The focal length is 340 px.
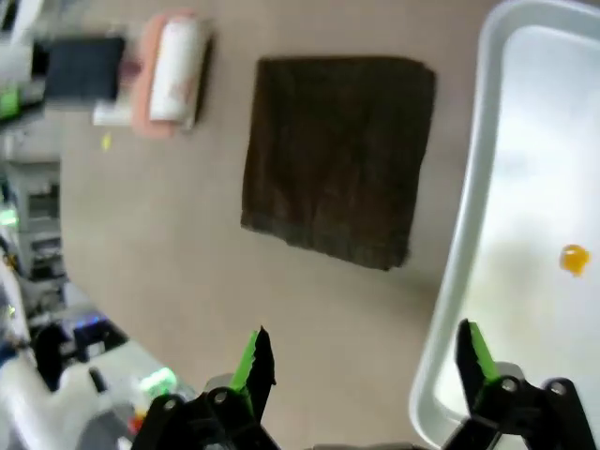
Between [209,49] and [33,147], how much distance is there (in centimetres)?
227.7

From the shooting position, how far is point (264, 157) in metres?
0.301

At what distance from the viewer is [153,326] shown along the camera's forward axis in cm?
46.2

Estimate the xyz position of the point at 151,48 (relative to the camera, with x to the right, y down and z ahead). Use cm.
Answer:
(-14.7, -19.2, 29.4)

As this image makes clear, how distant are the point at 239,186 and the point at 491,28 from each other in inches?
10.28

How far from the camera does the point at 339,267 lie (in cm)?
28.3

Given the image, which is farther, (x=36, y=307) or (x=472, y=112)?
(x=36, y=307)

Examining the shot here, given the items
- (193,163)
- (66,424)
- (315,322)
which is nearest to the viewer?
(315,322)

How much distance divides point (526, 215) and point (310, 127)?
0.595 feet

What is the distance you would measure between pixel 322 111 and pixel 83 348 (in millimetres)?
2020

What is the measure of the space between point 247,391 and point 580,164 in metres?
0.242

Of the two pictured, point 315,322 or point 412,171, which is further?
point 315,322

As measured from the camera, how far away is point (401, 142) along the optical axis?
23.9 centimetres

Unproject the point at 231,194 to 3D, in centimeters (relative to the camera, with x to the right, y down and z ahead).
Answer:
(-6.4, -4.1, 33.9)

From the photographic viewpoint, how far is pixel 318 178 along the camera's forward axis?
0.274 metres

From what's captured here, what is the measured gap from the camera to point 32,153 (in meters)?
1.823

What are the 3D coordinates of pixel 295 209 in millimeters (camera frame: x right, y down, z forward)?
(1, -22, 287)

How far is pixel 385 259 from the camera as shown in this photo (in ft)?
0.832

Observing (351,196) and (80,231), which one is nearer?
(351,196)

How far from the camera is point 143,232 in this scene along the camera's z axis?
1.435ft

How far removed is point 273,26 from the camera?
0.289 metres

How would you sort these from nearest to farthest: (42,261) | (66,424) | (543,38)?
(543,38), (66,424), (42,261)

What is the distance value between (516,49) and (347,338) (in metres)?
0.272
